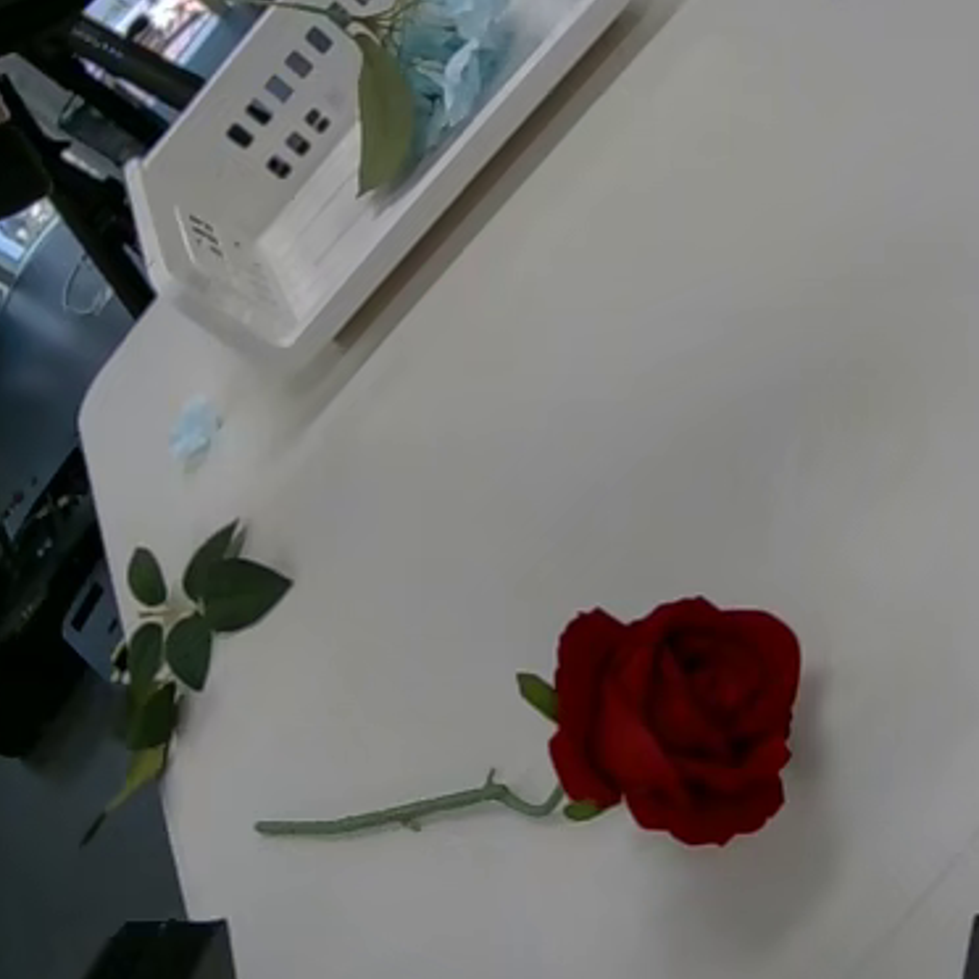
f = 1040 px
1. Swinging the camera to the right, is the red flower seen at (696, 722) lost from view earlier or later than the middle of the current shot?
later
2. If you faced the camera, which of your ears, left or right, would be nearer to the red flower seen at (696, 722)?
left
